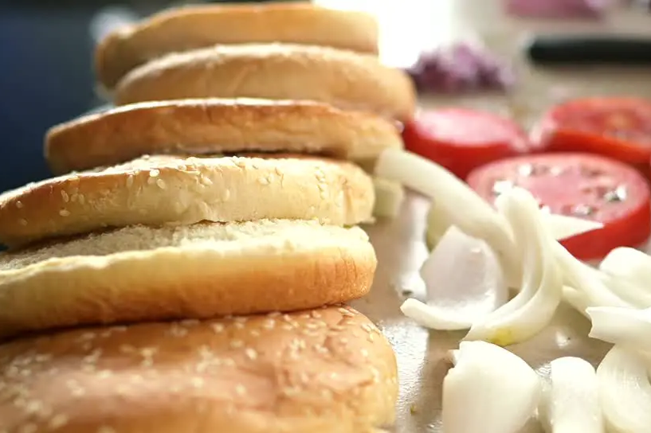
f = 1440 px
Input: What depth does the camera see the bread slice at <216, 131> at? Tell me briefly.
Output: Roughly 44 cm from the viewpoint.
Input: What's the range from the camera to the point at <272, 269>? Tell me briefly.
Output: 39 cm.
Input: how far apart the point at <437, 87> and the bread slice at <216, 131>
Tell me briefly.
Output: About 21 cm, straight-line.
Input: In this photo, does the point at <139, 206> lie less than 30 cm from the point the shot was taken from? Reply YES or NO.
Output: NO.
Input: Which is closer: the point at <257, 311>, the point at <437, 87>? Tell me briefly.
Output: The point at <257, 311> is in front.
